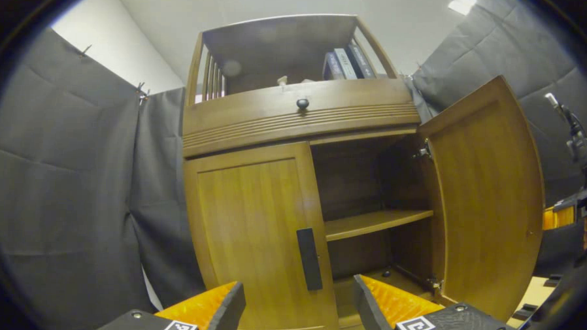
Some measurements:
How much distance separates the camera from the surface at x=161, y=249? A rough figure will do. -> Approximately 87 cm
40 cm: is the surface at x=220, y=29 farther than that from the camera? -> Yep
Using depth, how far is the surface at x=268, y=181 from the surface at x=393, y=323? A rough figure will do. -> Approximately 38 cm
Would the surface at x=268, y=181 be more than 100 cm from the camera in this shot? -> Nope
